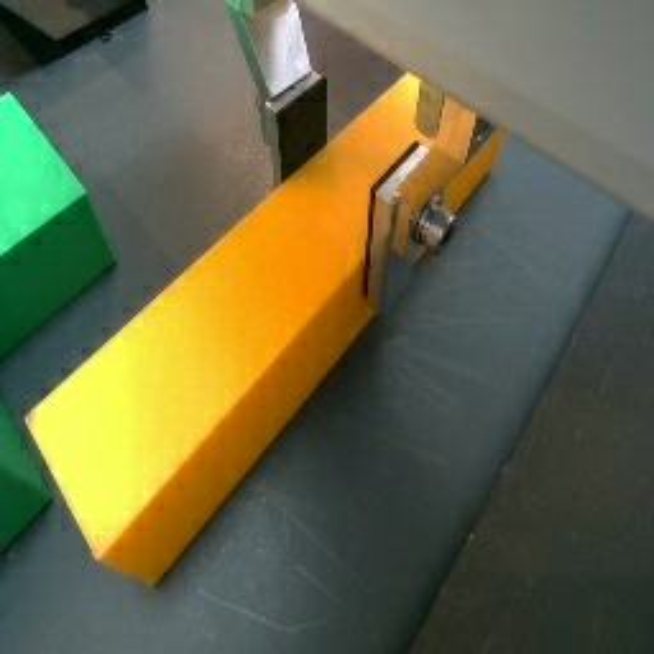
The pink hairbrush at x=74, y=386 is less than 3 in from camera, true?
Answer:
no pink hairbrush in this image
Between the spot at pixel x=93, y=123 and the spot at pixel x=93, y=507, how far is it?
Answer:
6.6 in
Can you tell how far the spot at pixel x=236, y=118 is from the camera?
Answer:
8.2 in
